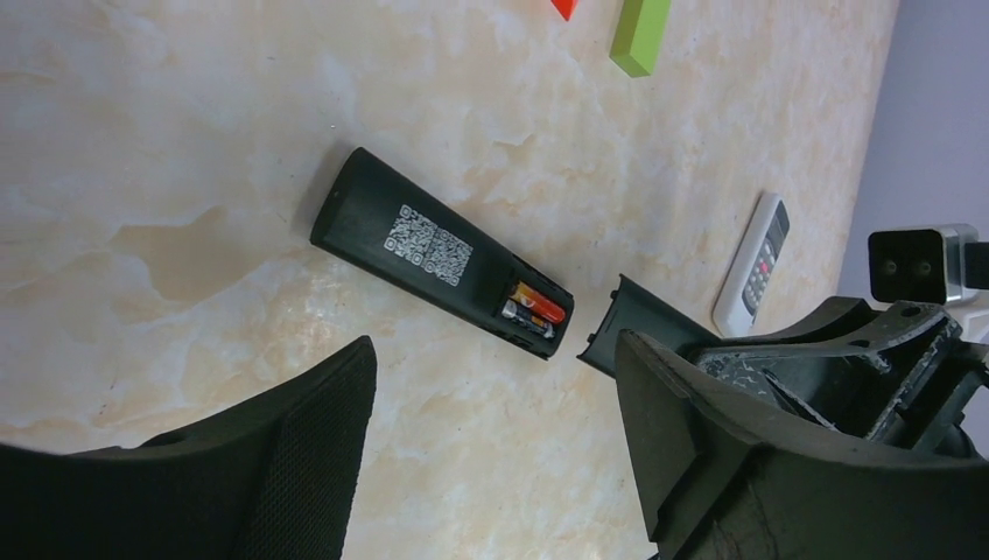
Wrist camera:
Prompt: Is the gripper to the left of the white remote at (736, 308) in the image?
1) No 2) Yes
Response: 2

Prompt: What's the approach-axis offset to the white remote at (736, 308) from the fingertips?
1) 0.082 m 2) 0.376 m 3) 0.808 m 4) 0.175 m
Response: 4

